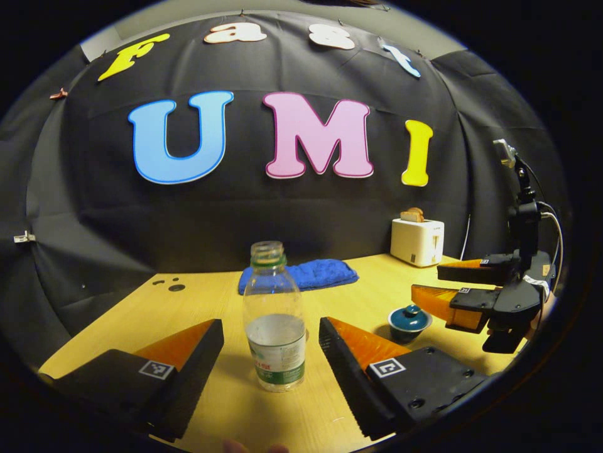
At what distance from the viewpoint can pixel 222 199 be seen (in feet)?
1.780

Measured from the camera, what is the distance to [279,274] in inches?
6.53

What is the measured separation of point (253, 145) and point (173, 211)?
12.55 inches

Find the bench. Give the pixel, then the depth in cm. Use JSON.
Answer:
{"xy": [195, 302], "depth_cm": 43.5}

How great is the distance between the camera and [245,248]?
0.618 m

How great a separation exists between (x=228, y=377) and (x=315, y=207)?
0.554 meters

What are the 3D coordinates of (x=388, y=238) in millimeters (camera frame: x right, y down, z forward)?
(361, 55, 786)

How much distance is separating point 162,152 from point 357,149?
0.591 meters

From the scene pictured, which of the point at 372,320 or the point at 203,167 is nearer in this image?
the point at 372,320

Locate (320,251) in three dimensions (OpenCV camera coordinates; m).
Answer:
(0.065, 0.098, 0.694)

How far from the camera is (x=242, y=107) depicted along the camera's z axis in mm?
468

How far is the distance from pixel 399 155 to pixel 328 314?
0.664 metres

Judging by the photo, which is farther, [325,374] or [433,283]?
[433,283]

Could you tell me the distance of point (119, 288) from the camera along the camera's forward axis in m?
0.489

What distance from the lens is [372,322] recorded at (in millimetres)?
353

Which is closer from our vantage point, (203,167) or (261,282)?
(261,282)

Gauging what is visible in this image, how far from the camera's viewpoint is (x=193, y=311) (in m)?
0.391

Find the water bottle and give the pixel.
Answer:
[274,318]

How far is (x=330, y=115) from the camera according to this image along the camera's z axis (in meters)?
0.549
